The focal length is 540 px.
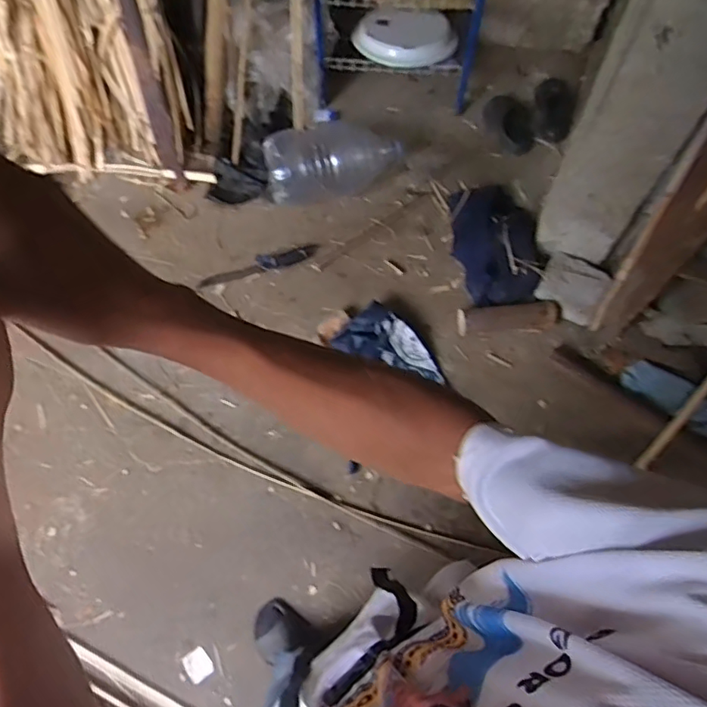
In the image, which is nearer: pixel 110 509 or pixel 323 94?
pixel 110 509

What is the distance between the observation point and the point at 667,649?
230 millimetres

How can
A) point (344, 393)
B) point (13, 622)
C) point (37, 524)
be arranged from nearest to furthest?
1. point (13, 622)
2. point (344, 393)
3. point (37, 524)

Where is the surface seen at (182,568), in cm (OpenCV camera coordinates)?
(-44.9, 56.4, 142.3)

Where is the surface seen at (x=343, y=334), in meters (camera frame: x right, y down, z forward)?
(-0.031, -0.056, 1.644)

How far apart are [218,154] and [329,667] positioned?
6.085 ft

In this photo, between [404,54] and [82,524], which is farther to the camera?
[404,54]

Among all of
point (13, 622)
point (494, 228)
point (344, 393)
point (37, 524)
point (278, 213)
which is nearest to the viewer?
point (13, 622)

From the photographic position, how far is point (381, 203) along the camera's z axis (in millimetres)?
1903

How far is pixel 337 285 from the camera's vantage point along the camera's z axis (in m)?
1.769

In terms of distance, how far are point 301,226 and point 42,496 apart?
1.152 metres

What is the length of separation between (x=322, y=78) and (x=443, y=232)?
0.755m

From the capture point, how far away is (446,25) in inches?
75.39

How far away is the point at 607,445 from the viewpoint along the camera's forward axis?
1532mm

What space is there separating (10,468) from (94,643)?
0.540m

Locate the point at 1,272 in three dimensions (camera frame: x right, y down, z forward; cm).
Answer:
(-16.3, -3.8, 25.1)

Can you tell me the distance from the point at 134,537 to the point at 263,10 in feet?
5.505

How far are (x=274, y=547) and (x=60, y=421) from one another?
0.733m

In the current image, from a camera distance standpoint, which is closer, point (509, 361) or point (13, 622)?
point (13, 622)

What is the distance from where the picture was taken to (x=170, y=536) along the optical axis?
1.454 meters

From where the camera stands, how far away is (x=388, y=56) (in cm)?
196.1

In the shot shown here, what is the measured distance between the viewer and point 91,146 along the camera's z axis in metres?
1.955

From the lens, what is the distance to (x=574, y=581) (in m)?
0.293
